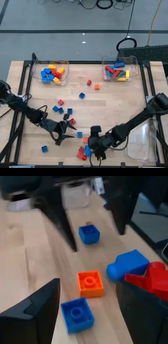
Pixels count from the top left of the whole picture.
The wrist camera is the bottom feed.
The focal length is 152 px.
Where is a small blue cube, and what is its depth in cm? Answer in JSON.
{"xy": [77, 314], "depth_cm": 18.4}
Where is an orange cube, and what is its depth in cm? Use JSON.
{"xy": [90, 283], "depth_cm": 21.6}
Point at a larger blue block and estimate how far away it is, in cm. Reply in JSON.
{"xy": [129, 264], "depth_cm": 22.0}
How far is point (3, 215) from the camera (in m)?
0.377
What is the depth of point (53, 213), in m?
0.162
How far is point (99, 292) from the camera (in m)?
0.209
